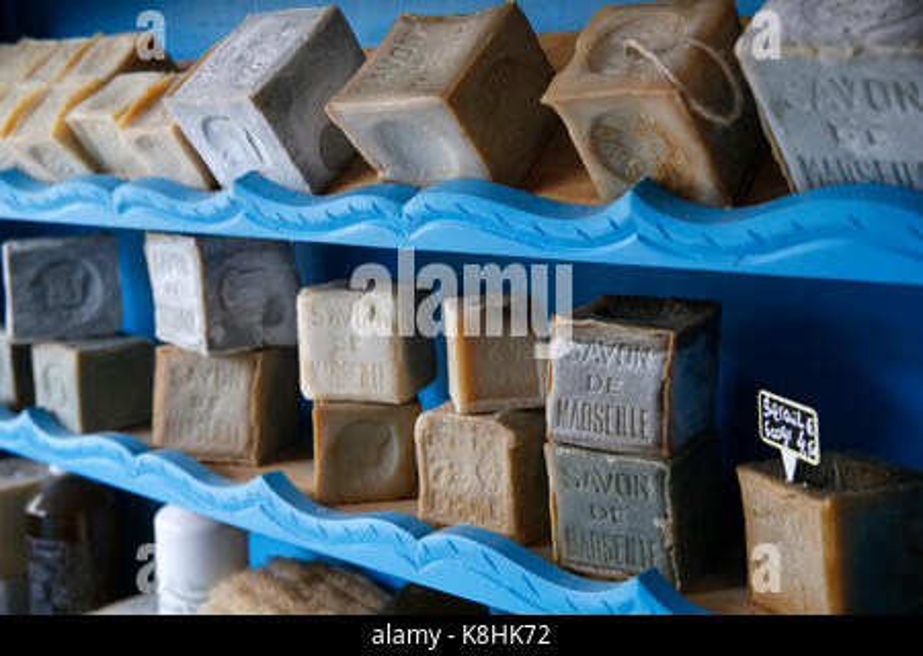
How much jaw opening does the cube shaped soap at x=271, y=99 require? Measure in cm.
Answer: Roughly 10.2 cm.
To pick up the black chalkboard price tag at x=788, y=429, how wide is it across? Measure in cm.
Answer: Roughly 2.8 cm.
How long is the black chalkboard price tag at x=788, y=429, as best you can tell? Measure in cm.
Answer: Roughly 4.5 cm.
